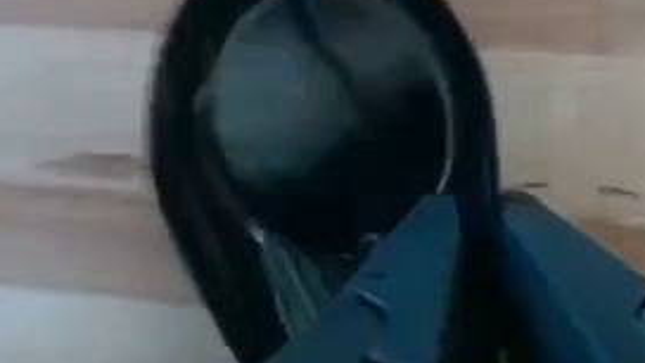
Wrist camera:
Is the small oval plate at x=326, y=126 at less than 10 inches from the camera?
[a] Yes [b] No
a
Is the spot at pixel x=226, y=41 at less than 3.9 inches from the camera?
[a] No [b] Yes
a
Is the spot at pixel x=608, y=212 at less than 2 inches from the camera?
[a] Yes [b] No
b
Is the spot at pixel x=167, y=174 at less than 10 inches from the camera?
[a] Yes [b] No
a
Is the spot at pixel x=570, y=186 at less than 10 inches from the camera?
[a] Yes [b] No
a
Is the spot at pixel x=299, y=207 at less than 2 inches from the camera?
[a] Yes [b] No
b
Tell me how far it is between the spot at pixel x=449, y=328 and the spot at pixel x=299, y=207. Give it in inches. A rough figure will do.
2 inches
